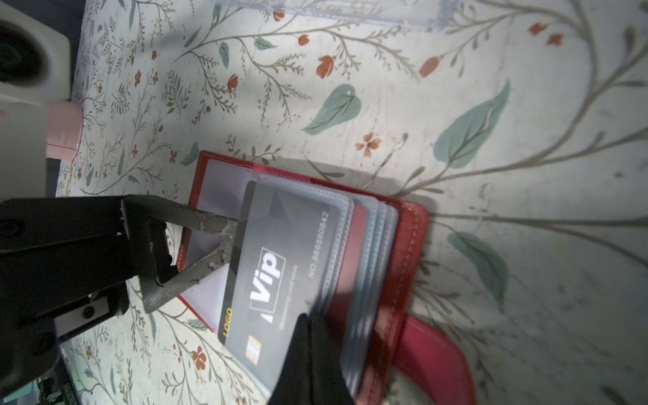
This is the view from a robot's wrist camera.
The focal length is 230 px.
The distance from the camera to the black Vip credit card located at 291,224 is 0.102 metres.
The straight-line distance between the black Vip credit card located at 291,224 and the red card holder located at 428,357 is 0.072 metres.
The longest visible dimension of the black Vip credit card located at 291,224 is 0.080 metres.
